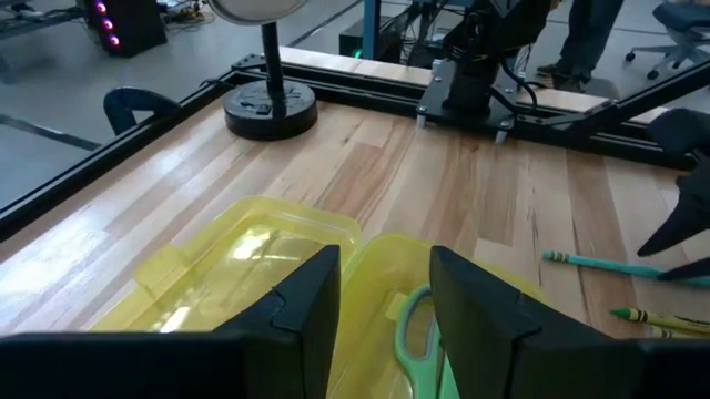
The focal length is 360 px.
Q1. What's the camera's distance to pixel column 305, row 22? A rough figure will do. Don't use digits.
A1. Eleven feet.

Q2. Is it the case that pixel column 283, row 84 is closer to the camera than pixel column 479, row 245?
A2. No.

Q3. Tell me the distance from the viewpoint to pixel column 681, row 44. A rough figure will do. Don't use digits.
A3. Nine feet.

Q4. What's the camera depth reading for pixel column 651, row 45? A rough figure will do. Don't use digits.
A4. Ten feet.

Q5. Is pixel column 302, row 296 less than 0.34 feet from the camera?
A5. Yes.

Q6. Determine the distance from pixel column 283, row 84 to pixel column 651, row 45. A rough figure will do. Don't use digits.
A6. Thirteen feet.

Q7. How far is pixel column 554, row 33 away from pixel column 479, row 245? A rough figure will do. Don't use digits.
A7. Twelve feet.

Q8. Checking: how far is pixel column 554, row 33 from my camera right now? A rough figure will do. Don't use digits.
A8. Eleven feet.

